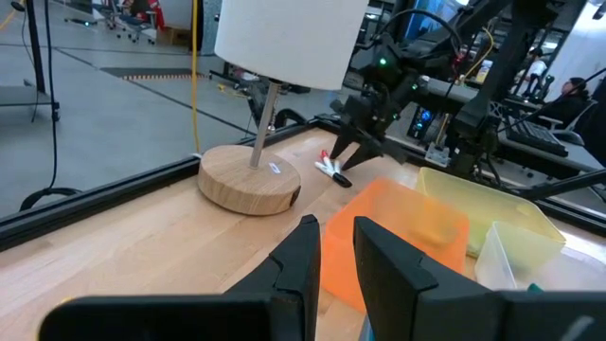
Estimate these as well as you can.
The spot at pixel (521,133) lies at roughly 102 cm from the camera.
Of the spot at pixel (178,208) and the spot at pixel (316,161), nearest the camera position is the spot at pixel (178,208).
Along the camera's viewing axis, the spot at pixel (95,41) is 437 cm out.
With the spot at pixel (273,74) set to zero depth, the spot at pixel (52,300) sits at -7 cm.
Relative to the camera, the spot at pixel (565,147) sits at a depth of 102 cm.
